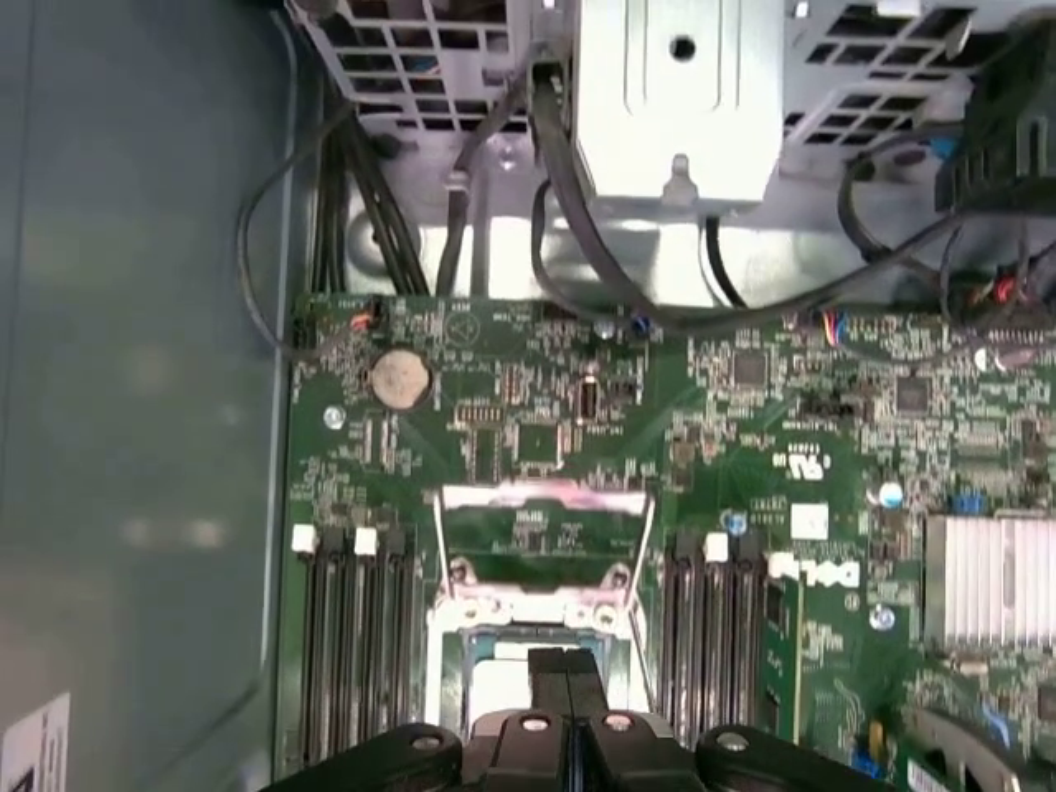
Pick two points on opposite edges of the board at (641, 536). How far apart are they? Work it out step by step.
True size ≈ 22.0 cm
Endpoints: (288, 535), (928, 537)
Apparent size = √((928 − 288)² + (537 − 535)²) = 640 px
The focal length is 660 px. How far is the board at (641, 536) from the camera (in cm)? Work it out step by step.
Depth = focal length × true size / apparent size = 660 × 22.0 / 640 = 22.7 cm
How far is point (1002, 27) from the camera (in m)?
0.167
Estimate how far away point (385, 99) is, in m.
0.218
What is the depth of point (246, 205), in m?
0.195
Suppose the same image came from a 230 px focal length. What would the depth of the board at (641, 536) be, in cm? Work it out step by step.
Depth = focal length × true size / apparent size = 230 × 22.0 / 640 = 7.9 cm
